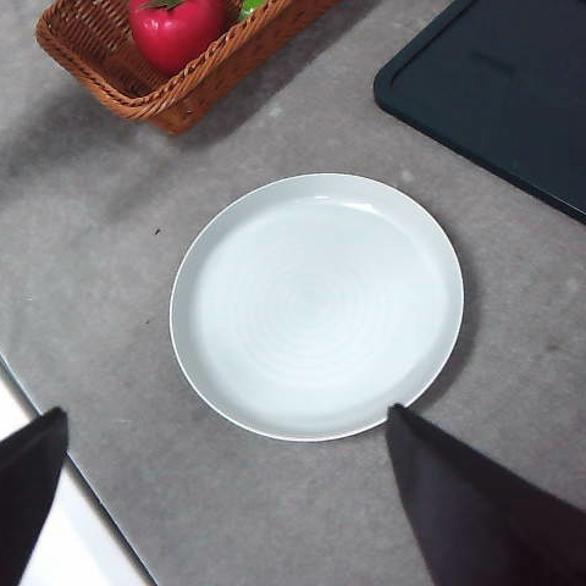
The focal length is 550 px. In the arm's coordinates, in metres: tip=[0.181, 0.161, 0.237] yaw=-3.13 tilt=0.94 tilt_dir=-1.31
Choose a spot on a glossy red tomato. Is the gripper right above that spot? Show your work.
Glossy red tomato: pixel (177, 29)
Going straight down, the gripper lands at: (352, 537)
Gap right in the image ~ -0.087 m
Gap up in the image ~ 0.360 m
Image right, in the arm's axes = (cos(yaw), sin(yaw)) = (cos(-3.13), sin(-3.13)) = (-1.000, -0.012)
Image up, in the arm's axes = (-sin(yaw), cos(yaw)) = (0.012, -1.000)
Move = gap right * image right + gap up * image up = -0.087 * (-1.000, -0.012) + 0.360 * (0.012, -1.000) = (0.091, -0.359) m
Goal = tip + move = (0.181, 0.161) + (0.091, -0.359) = (0.272, -0.198) m
Length of the move = sqrt(0.091**2 + (-0.359)**2) = 0.370 m
Lined up (within 0.02 m)? 0.370 >= 0.02, so no
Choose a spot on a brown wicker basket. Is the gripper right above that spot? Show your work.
Brown wicker basket: pixel (182, 92)
Going straight down, the gripper lands at: (352, 537)
Gap right in the image ~ -0.082 m
Gap up in the image ~ 0.294 m
Image right, in the arm's axes = (cos(yaw), sin(yaw)) = (cos(-3.13), sin(-3.13)) = (-1.000, -0.012)
Image up, in the arm's axes = (-sin(yaw), cos(yaw)) = (0.012, -1.000)
Move = gap right * image right + gap up * image up = -0.082 * (-1.000, -0.012) + 0.294 * (0.012, -1.000) = (0.086, -0.293) m
Goal = tip + move = (0.181, 0.161) + (0.086, -0.293) = (0.267, -0.132) m
Length of the move = sqrt(0.086**2 + (-0.293)**2) = 0.305 m
Lined up (within 0.02 m)? 0.305 >= 0.02, so no
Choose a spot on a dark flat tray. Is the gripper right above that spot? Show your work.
Dark flat tray: pixel (510, 92)
Going straight down, the gripper lands at: (352, 537)
Gap right in the image ~ 0.140 m
Gap up in the image ~ 0.278 m
Image right, in the arm's axes = (cos(yaw), sin(yaw)) = (cos(-3.13), sin(-3.13)) = (-1.000, -0.012)
Image up, in the arm's axes = (-sin(yaw), cos(yaw)) = (0.012, -1.000)
Move = gap right * image right + gap up * image up = 0.140 * (-1.000, -0.012) + 0.278 * (0.012, -1.000) = (-0.137, -0.280) m
Goal = tip + move = (0.181, 0.161) + (-0.137, -0.280) = (0.044, -0.119) m
Length of the move = sqrt((-0.137)**2 + (-0.280)**2) = 0.312 m
Lined up (within 0.02 m)? 0.312 >= 0.02, so no
